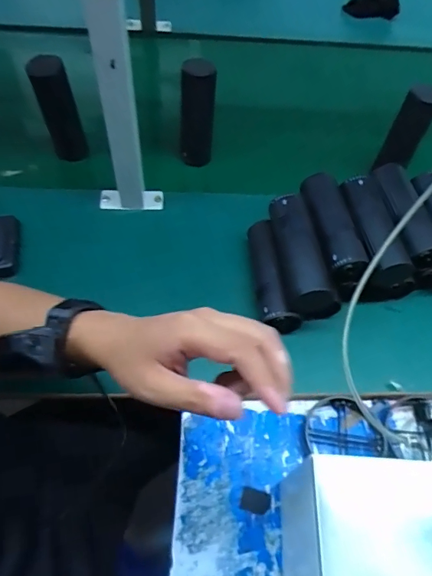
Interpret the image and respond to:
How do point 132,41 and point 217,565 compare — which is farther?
point 132,41

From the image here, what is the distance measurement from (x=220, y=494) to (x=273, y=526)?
0.068m

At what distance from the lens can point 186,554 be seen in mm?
465

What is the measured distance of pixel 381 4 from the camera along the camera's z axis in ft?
3.578

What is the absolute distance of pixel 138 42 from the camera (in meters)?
1.049

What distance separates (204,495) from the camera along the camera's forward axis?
0.498 metres

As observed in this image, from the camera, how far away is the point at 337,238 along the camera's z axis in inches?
22.08

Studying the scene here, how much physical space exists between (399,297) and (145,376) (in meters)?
0.468

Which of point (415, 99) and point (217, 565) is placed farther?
point (415, 99)

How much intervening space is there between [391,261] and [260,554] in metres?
0.374

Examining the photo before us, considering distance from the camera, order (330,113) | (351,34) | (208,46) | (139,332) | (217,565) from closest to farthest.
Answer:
(139,332)
(217,565)
(330,113)
(208,46)
(351,34)

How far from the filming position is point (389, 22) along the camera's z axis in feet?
3.620

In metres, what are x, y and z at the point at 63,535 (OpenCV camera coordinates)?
(-0.167, 0.272, 0.474)

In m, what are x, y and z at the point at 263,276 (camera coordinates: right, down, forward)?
(0.066, -0.015, 0.601)

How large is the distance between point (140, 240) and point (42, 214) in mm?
156

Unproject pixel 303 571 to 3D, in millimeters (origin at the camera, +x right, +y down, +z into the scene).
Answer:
(94, 305, 462)

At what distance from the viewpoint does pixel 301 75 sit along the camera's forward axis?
112.7cm

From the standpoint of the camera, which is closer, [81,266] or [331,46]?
[81,266]

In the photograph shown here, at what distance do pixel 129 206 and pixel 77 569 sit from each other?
49.2 centimetres

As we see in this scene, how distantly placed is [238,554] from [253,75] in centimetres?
106.0

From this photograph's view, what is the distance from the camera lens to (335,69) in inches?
43.30

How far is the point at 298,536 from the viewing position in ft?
1.573

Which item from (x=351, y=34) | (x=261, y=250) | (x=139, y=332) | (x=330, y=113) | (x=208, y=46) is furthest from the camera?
(x=351, y=34)
